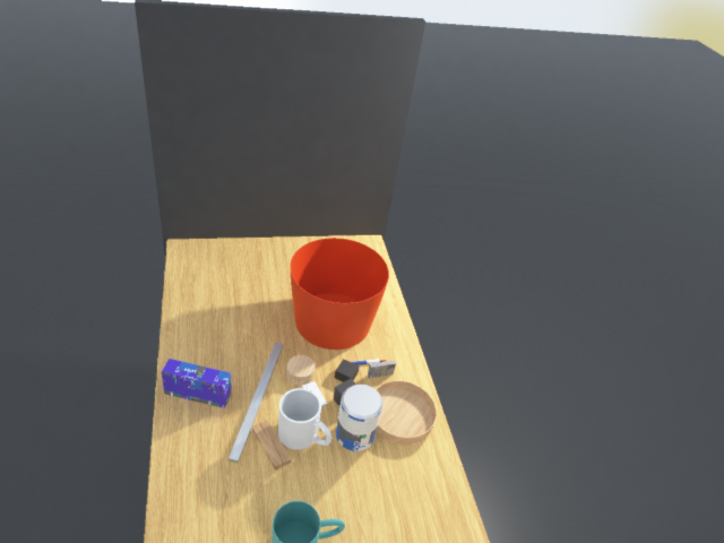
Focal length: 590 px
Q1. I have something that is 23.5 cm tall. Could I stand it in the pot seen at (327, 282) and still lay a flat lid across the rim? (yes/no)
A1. No

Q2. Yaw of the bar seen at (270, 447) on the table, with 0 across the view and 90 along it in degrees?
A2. 56°

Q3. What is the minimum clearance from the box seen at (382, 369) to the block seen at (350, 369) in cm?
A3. 1.9 cm

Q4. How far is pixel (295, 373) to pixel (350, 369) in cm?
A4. 11.1 cm

